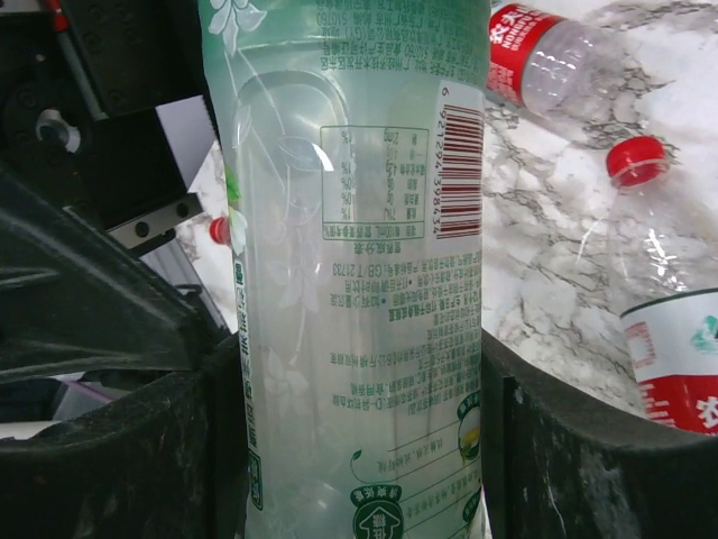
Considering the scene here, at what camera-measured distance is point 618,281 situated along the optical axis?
0.307 meters

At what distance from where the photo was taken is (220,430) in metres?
0.108

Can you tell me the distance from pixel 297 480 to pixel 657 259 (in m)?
0.281

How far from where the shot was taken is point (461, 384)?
0.104 m

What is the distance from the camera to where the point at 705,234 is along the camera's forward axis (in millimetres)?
276

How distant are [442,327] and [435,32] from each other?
0.186ft

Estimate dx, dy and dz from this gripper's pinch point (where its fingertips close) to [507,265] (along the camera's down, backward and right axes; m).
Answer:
(-0.022, -0.214, 0.112)

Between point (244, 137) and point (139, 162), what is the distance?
11.2cm

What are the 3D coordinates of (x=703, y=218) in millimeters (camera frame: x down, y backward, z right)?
(-31, -280, 208)

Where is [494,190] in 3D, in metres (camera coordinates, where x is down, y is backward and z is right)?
(-0.063, -0.385, 0.108)

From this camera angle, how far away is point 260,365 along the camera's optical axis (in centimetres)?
10.2

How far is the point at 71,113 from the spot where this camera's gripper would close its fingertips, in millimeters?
123

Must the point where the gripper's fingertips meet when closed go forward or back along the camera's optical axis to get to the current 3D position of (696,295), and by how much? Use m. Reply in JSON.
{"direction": "forward", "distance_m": 0.077}

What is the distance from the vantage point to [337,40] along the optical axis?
0.085 meters

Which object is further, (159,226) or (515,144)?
(515,144)

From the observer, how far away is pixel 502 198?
0.378 meters

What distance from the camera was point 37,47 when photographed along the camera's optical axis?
16.1 cm

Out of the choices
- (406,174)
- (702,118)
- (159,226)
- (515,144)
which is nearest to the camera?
(406,174)

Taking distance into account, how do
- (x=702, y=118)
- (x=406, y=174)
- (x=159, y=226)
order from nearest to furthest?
(x=406, y=174), (x=159, y=226), (x=702, y=118)

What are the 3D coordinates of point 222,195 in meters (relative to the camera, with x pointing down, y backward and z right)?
(-0.099, -0.664, -0.182)

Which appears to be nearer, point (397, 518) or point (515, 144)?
point (397, 518)

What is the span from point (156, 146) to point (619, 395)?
0.290 meters

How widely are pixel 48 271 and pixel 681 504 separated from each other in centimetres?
11.5

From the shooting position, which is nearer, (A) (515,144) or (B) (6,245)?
(B) (6,245)

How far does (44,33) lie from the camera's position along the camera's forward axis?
0.530ft

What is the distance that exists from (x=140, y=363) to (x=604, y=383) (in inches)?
11.24

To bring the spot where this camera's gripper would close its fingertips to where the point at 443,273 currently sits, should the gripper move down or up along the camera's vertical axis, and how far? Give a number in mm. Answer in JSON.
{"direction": "up", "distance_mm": 19}
